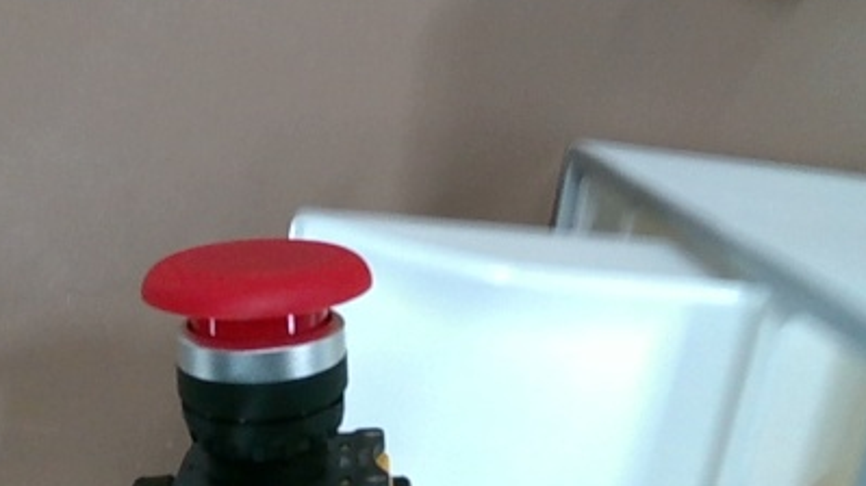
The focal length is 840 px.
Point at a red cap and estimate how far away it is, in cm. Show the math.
Position in the image: (257, 280)
Endpoints: (142, 293), (361, 293)
Apparent size = 361 - 142 = 219 px
Real size ≈ 3.8 cm
Distance from the camera = focal length · real size / apparent size = 840 · 3.8 / 219 = 14.6 cm
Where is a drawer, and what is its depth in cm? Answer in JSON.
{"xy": [539, 341], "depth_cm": 29.4}
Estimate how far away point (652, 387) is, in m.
0.295
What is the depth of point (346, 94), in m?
0.457
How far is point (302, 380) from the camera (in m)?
0.140
